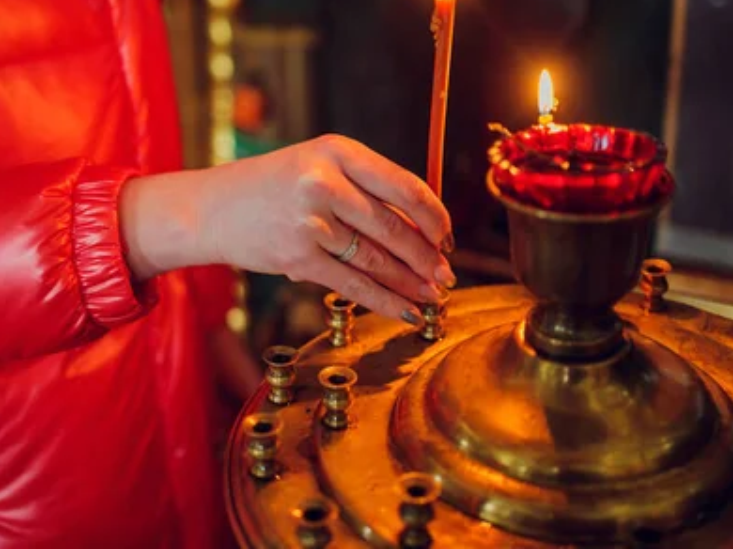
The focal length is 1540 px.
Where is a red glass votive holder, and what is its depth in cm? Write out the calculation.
Location: (581, 168)
Opposite edges: (489, 162), (668, 172)
Size in the image = √((668 − 489)² + (172 − 162)²) = 179 px
Real size ≈ 8.9 cm
Distance = focal length × real size / size in the image = 1540 × 8.9 / 179 = 76.6 cm
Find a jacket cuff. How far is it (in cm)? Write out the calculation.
Location: (102, 249)
Opposite edges: (93, 168), (111, 326)
Size in the image = √((111 − 93)² + (326 − 168)²) = 159 px
Real size ≈ 9.0 cm
Distance = focal length × real size / size in the image = 1540 × 9.0 / 159 = 87.2 cm
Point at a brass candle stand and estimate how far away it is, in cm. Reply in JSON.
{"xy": [564, 422], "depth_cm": 76.9}
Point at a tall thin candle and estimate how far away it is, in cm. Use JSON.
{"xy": [440, 68], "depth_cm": 83.0}
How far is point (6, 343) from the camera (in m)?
0.87
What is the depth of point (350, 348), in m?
0.91
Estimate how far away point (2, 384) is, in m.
1.00
